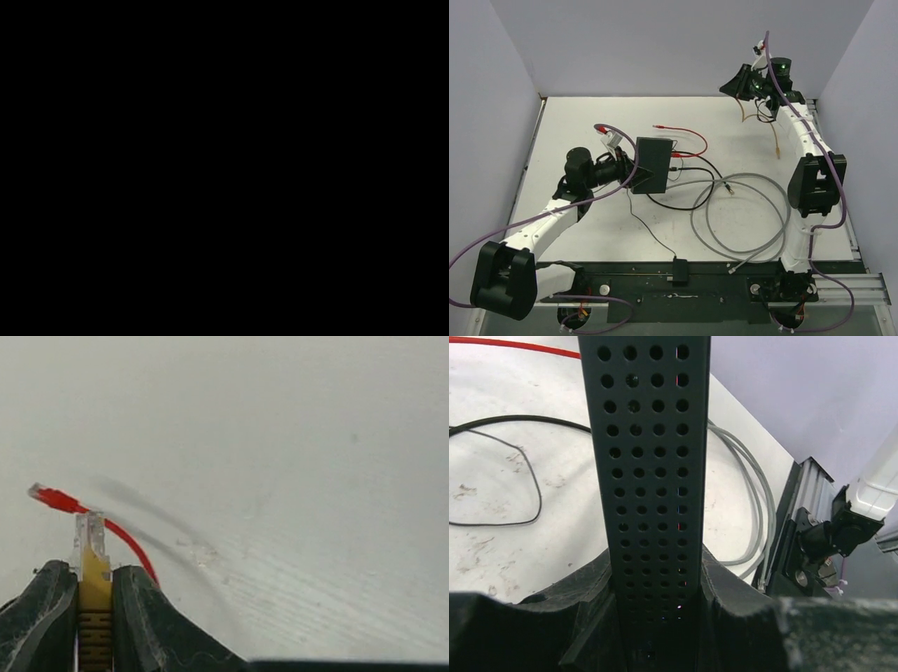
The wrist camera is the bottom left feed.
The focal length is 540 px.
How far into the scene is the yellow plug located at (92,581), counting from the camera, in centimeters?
12.7 centimeters
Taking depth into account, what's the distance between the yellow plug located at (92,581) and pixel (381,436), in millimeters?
301 millimeters
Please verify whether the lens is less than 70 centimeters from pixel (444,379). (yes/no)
Yes
